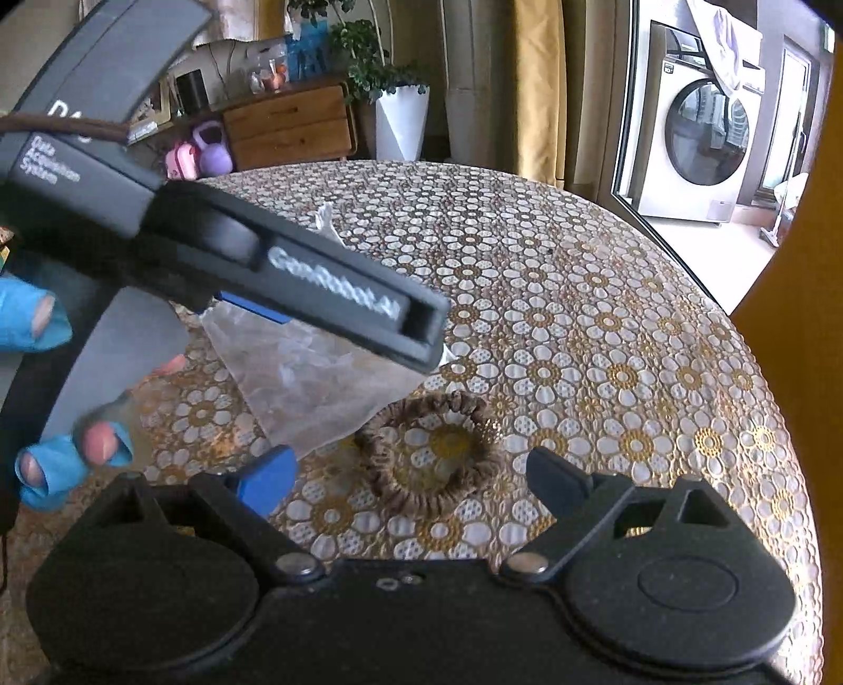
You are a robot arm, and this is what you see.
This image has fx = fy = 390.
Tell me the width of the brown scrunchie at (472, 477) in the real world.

6.1cm

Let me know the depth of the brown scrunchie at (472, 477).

16.3cm

